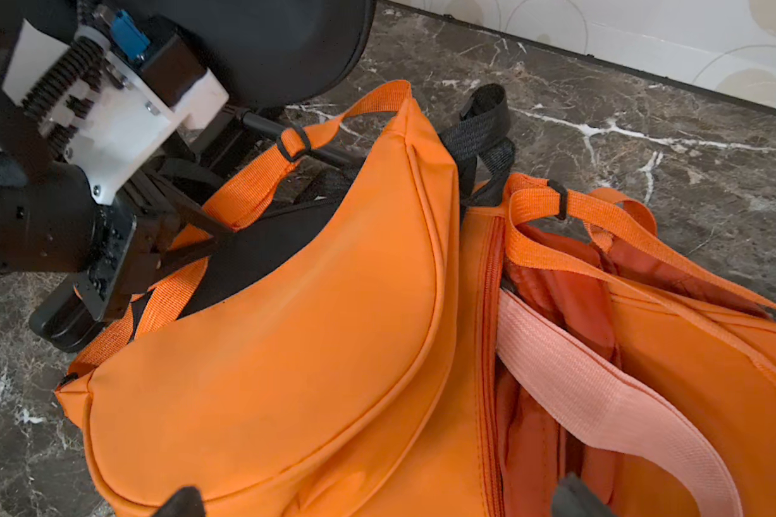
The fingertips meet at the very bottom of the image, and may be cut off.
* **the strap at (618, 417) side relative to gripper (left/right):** right
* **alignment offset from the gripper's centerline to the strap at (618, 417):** right: 5 in, down: 3 in
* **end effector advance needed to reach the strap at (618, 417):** 4 in
